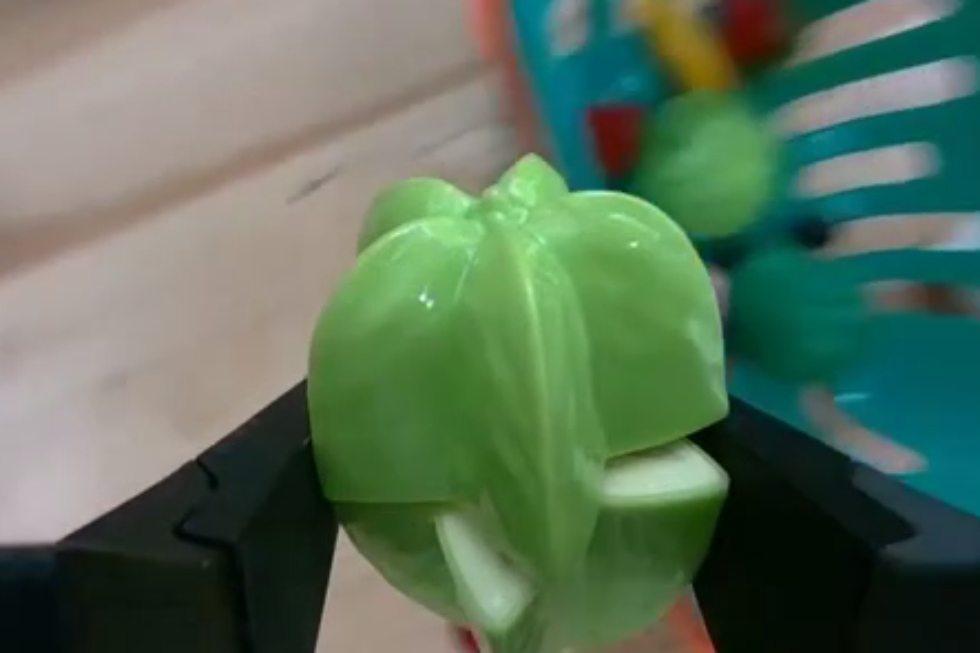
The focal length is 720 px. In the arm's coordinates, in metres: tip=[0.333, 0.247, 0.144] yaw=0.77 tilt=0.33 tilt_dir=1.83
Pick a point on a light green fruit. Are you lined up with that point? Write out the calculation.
Light green fruit: pixel (520, 357)
Where the gripper would land: (515, 408)
Gap right in the image ≈ -0.008 m
Gap up in the image ≈ 0.013 m
Image right, in the arm's axes = (cos(yaw), sin(yaw)) = (cos(0.77), sin(0.77)) = (0.718, 0.696)
Image up, in the arm's axes = (-sin(yaw), cos(yaw)) = (-0.696, 0.718)
Move = gap right × image right + gap up × image up = -0.008 × (0.718, 0.696) + 0.013 × (-0.696, 0.718) = (-0.015, 0.004) m
Goal = tip + move = (0.333, 0.247) + (-0.015, 0.004) = (0.318, 0.251) m
Distance to move = √((-0.015)² + 0.004²) = 0.016 m
Lined up (within 0.02 m)? 0.016 < 0.02, so yes
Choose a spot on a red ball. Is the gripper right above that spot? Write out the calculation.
Red ball: pixel (757, 23)
Where the gripper would land: (515, 408)
Gap right in the image ≈ 0.122 m
Gap up in the image ≈ 0.102 m
Image right, in the arm's axes = (cos(yaw), sin(yaw)) = (cos(0.77), sin(0.77)) = (0.718, 0.696)
Image up, in the arm's axes = (-sin(yaw), cos(yaw)) = (-0.696, 0.718)
Move = gap right × image right + gap up × image up = 0.122 × (0.718, 0.696) + 0.102 × (-0.696, 0.718) = (0.017, 0.158) m
Goal = tip + move = (0.333, 0.247) + (0.017, 0.158) = (0.350, 0.405) m
Distance to move = √(0.017² + 0.158²) = 0.159 m
Lined up (within 0.02 m)? 0.159 ≥ 0.02, so no
